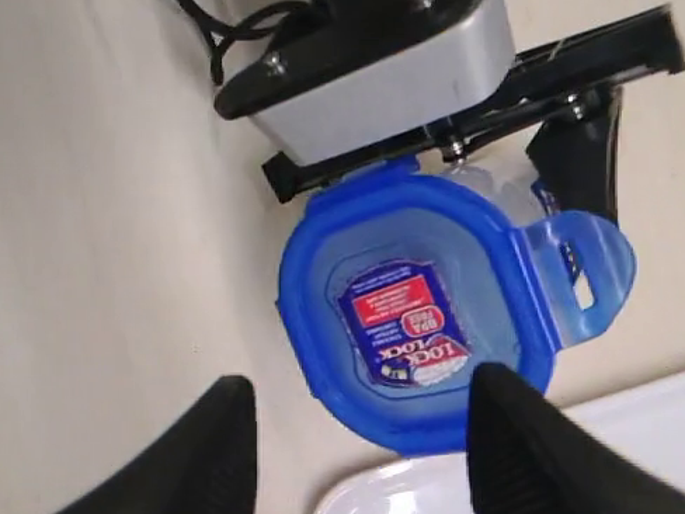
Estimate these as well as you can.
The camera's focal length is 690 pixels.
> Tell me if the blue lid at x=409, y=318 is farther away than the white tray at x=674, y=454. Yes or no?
No.
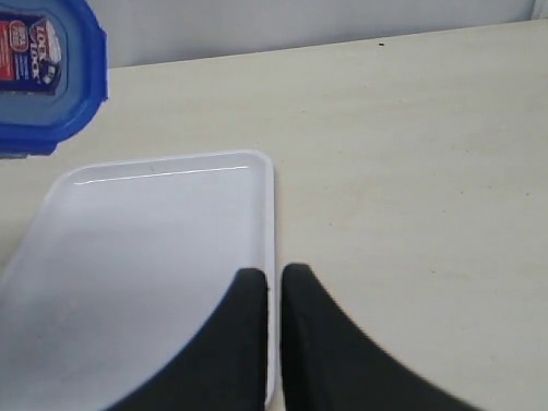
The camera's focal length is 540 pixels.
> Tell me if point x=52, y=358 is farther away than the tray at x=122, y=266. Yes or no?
No.
